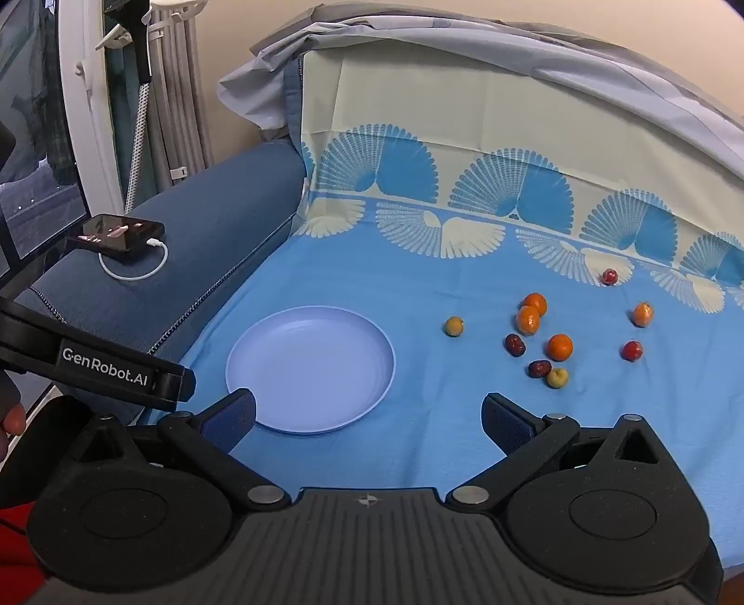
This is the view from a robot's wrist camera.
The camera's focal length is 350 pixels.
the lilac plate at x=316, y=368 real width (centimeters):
20
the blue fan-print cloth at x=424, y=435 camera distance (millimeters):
343
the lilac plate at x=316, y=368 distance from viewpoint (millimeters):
415
